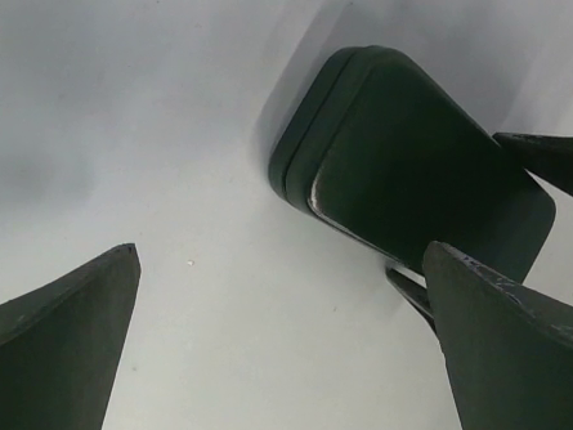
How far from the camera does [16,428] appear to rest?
0.08 m

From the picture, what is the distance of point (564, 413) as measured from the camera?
0.08 m

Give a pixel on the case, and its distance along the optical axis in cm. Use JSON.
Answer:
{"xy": [410, 161], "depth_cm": 20.0}

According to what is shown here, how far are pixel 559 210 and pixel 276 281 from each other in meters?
0.21

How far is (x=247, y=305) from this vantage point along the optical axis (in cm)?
22.0

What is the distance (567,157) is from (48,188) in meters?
0.22

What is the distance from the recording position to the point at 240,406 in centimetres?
23.8

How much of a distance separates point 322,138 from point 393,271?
0.341 ft

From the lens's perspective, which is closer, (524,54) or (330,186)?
(330,186)

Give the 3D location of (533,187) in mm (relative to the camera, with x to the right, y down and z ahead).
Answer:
(124, -14, 251)

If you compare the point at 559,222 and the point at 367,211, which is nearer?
the point at 367,211

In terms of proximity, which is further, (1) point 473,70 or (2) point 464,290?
(1) point 473,70

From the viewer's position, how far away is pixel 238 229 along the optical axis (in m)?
0.20

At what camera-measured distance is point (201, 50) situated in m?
0.17

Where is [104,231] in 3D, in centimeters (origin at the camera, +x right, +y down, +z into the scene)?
(-6.3, 0.5, 17.5)

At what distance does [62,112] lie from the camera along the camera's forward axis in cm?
15.4

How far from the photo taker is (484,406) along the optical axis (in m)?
0.11

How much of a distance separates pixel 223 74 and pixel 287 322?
0.12 meters
